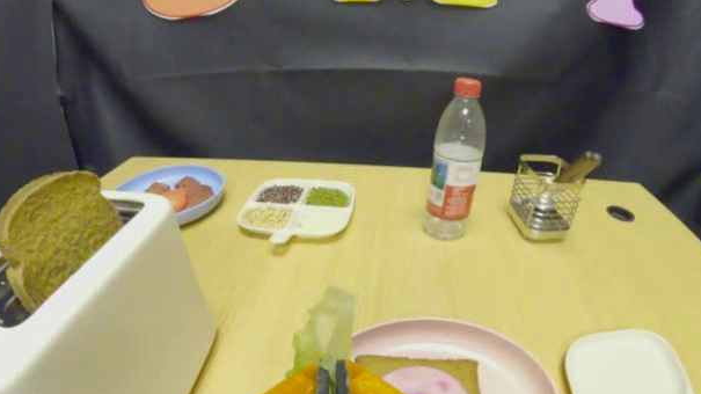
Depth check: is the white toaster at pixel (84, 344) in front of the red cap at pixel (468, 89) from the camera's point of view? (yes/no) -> yes
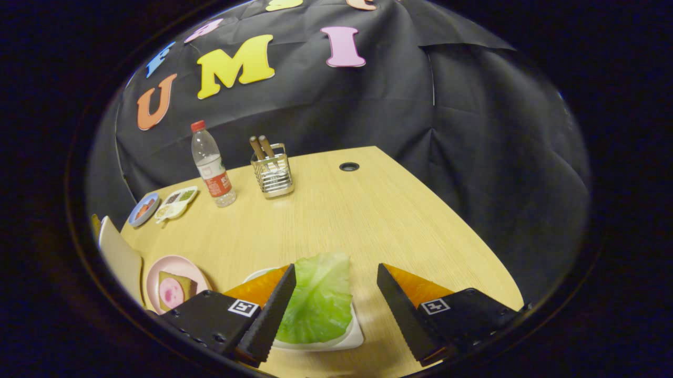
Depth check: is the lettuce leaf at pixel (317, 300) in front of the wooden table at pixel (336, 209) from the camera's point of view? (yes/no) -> yes
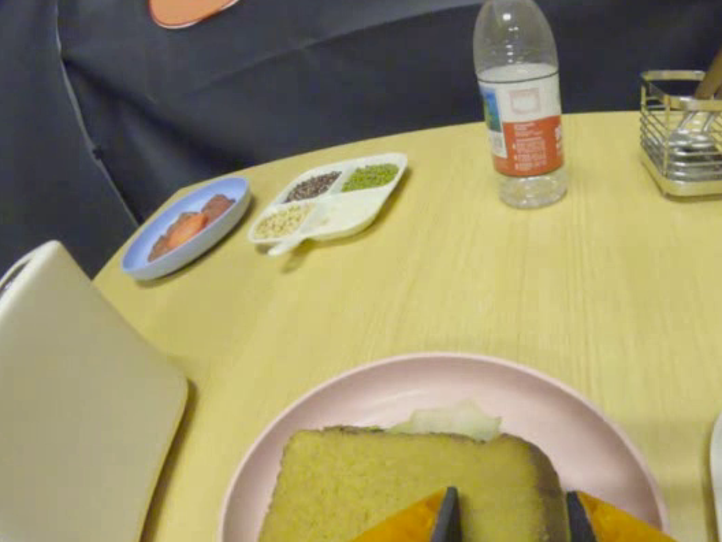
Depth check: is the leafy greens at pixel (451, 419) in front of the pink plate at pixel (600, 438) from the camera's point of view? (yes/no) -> no
